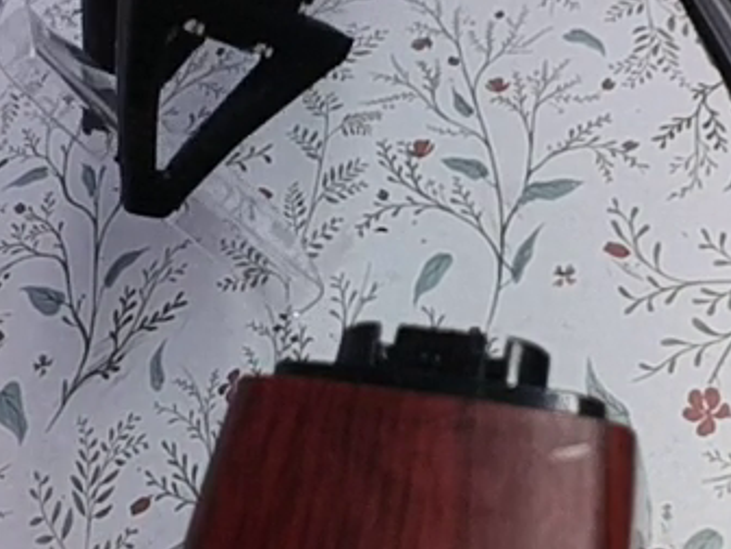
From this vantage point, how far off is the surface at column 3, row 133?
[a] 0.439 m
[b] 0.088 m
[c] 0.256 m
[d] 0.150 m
[a]
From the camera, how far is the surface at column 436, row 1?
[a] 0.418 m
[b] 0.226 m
[a]
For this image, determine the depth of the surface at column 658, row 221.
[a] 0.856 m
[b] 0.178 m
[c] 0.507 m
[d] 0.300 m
[d]
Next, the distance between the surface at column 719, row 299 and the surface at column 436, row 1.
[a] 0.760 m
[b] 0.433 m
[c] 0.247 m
[c]
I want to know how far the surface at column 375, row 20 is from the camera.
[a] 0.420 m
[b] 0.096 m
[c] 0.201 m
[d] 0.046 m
[a]
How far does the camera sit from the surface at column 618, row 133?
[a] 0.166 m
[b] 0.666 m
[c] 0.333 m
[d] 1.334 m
[c]
